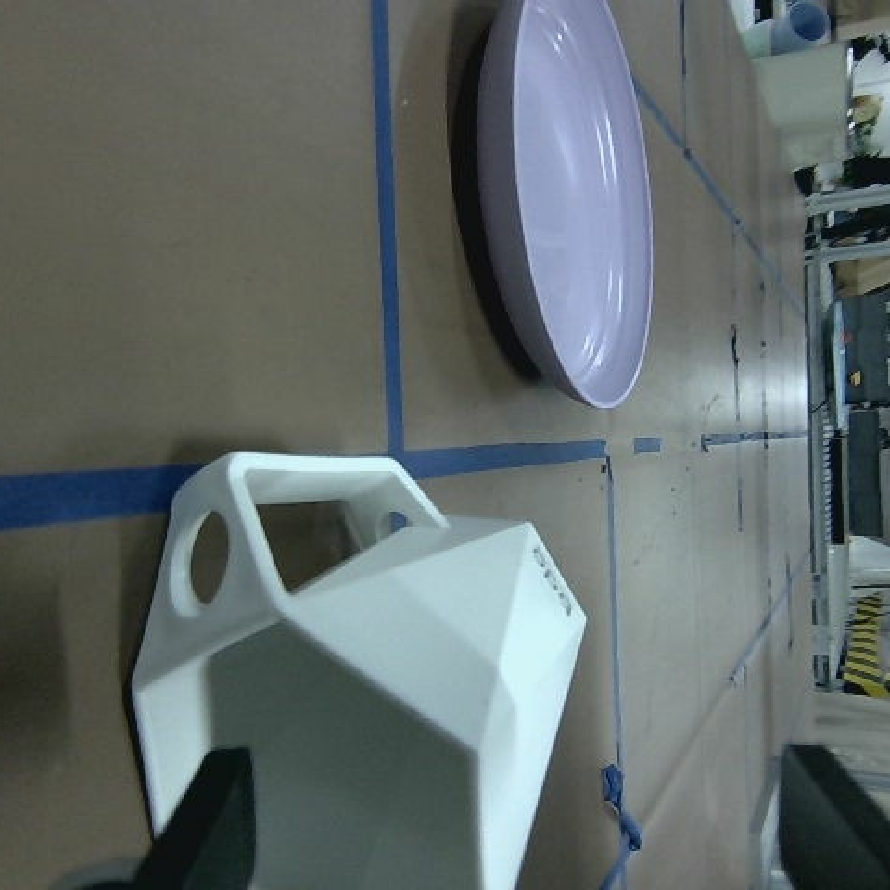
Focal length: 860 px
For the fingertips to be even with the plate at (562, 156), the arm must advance 279 mm.
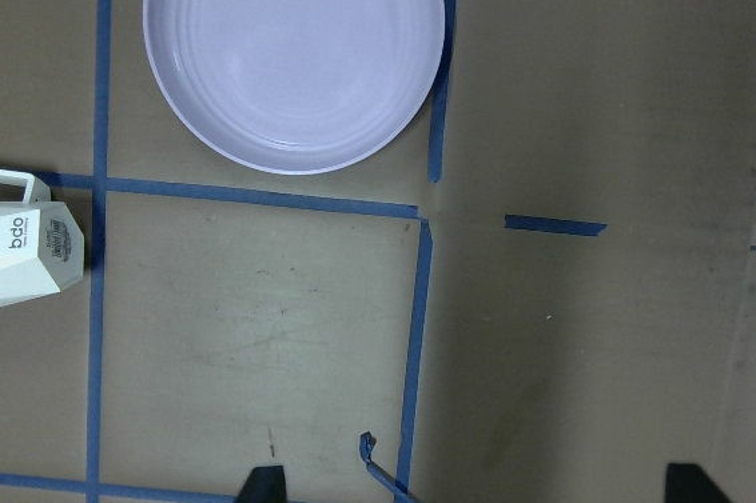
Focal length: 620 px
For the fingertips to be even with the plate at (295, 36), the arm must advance 289 mm.
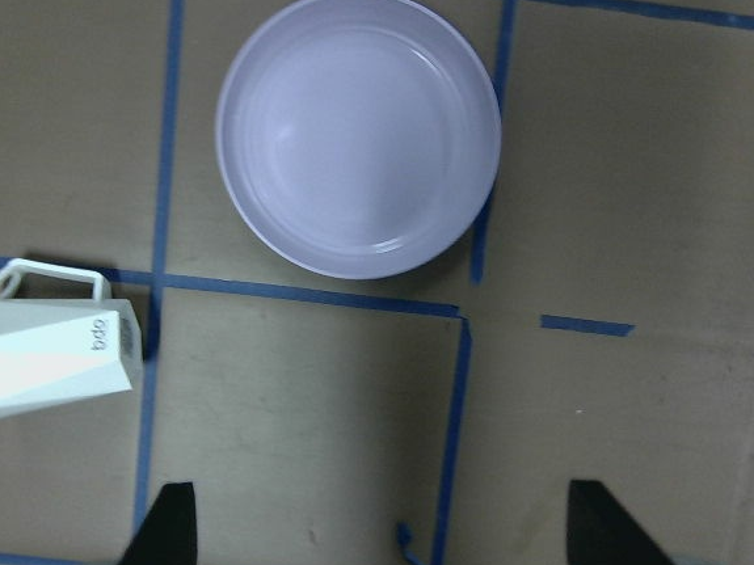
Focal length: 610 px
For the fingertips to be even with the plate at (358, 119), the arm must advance 303 mm.
